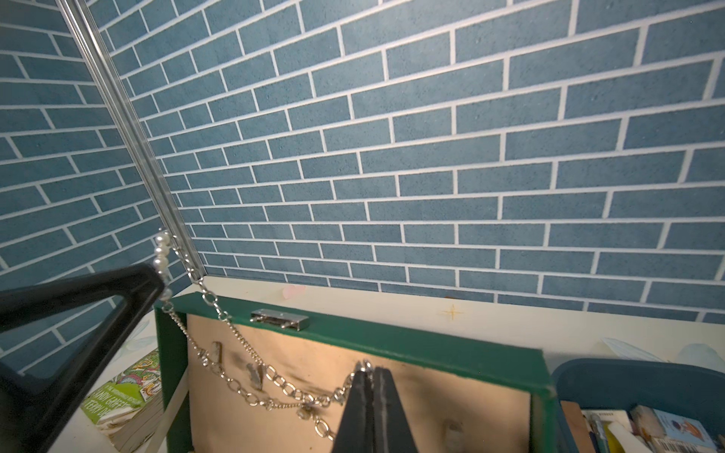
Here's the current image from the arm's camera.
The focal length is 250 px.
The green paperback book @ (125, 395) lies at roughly 0.335 m from the camera.
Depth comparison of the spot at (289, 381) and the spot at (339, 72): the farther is the spot at (339, 72).
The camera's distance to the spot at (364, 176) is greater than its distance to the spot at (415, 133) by 0.061 m.
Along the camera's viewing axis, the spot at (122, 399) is 0.331 m out.
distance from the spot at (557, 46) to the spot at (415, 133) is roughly 0.184 m
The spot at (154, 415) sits 0.324 m from the camera.
